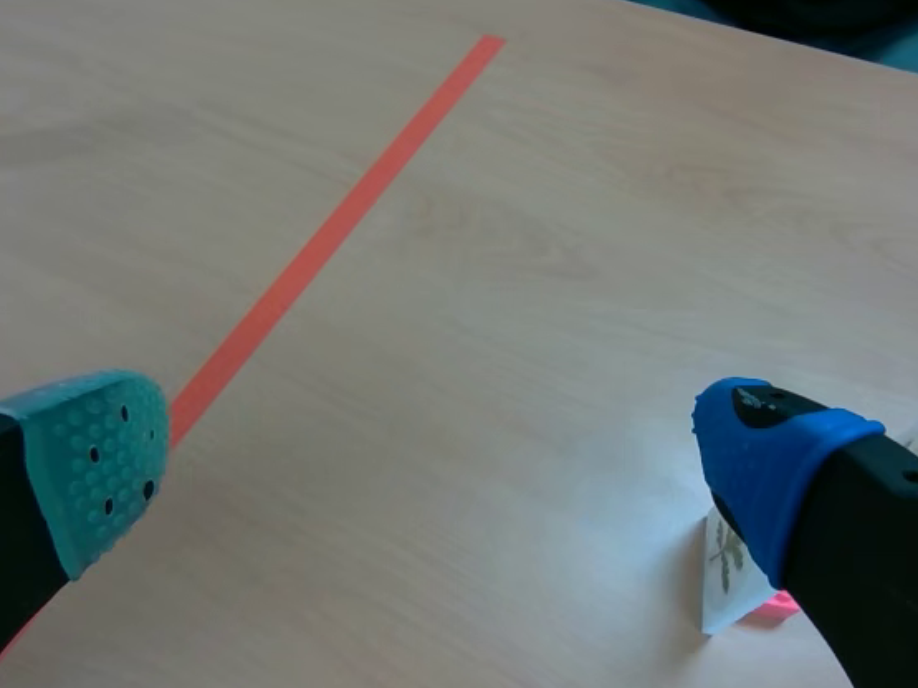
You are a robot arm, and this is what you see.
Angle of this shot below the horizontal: 56 degrees
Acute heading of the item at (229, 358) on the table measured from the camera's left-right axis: 62 degrees
